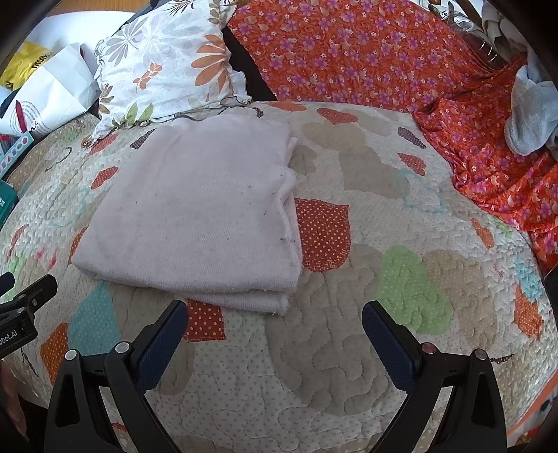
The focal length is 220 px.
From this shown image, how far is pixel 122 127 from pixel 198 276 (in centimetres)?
53.5

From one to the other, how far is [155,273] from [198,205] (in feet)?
0.21

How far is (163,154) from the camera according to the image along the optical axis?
0.684 feet

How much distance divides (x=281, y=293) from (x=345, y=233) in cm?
10.1

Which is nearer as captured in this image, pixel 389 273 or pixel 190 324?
pixel 190 324

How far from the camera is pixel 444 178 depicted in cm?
28.4

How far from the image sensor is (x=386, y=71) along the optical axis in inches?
14.66

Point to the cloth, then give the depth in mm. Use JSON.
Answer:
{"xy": [195, 209], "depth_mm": 163}

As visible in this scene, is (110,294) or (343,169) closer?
(110,294)

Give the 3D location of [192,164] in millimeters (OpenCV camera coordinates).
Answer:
(-83, -75, 193)

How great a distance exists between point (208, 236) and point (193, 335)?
0.07m

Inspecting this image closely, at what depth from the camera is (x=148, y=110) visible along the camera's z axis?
0.38 meters

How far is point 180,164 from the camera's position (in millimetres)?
194

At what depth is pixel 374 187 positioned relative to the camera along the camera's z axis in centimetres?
25.4

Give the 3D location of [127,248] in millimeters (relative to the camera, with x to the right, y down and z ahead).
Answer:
(-119, 7, 142)

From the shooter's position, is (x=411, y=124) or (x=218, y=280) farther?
(x=411, y=124)

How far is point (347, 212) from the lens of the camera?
0.22m

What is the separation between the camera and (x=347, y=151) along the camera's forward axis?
0.30m
